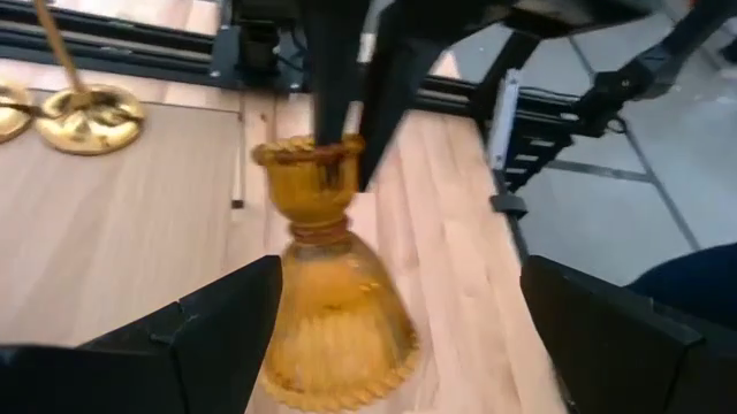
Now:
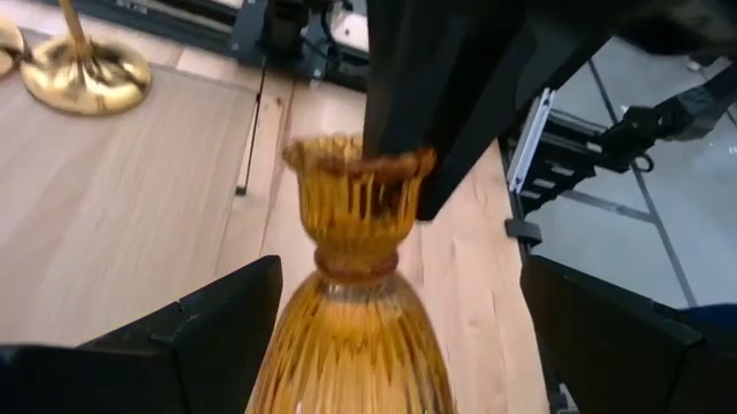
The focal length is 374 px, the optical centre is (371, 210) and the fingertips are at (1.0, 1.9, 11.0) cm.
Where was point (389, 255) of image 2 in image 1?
[341, 219]
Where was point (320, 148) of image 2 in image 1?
[278, 146]
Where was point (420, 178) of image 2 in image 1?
[355, 157]
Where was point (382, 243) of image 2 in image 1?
[333, 210]
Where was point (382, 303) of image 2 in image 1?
[343, 257]
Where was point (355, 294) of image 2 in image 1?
[320, 253]
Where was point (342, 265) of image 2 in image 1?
[307, 232]
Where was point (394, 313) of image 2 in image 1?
[355, 265]
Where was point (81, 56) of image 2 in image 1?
[83, 104]
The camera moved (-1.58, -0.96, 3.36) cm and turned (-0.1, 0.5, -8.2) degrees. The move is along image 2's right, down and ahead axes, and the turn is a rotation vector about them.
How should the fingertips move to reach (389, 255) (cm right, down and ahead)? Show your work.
In image 1: (341, 219)
Lens distortion: small
With the camera's turn undone = (341, 219) rotated by (0.1, -0.5, 8.2) degrees = (337, 214)
Disparity in x = 337 - 389 = -52 px
Pixels from centre = 337 - 371 = -34 px
Depth = (focal length · move right - pixels from centre · move ahead) / disparity = (374 · (-1.58) - (-34) · 3.36) / (-52) = (-590.92 - (-114.24)) / (-52) = -476.68 / (-52) = 9.2 cm
Right of the camera = (x - centre x) · depth / focal length = (389 - 371) · 9.2 / 374 = 0.4 cm
Down from the camera = (y - centre y) · depth / focal length = (255 - 210) · 9.2 / 374 = 1.1 cm
From the fingertips = (right, down, depth) - fingertips = (0.4, 1.1, 9.2) - (1.0, 1.9, 11.0) = (-0.6, -0.8, -1.8) cm
Is that point where the fingertips would close? maybe
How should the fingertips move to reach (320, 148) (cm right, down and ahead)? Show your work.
In image 1: (278, 146)
Lens distortion: small
With the camera's turn undone = (278, 146) rotated by (0.1, -0.5, 8.2) degrees = (285, 132)
Disparity in x = 285 - 320 = -35 px
Pixels from centre = 285 - 371 = -86 px
Depth = (focal length · move right - pixels from centre · move ahead) / disparity = (374 · (-1.58) - (-86) · 3.36) / (-35) = (-590.92 - (-288.96)) / (-35) = -301.96 / (-35) = 8.6 cm
Right of the camera = (x - centre x) · depth / focal length = (320 - 371) · 8.6 / 374 = -1.2 cm
Down from the camera = (y - centre y) · depth / focal length = (148 - 210) · 8.6 / 374 = -1.4 cm
From the fingertips = (right, down, depth) - fingertips = (-1.2, -1.4, 8.6) - (1.0, 1.9, 11.0) = (-2.2, -3.3, -2.4) cm
Is that point where the fingertips would close? no
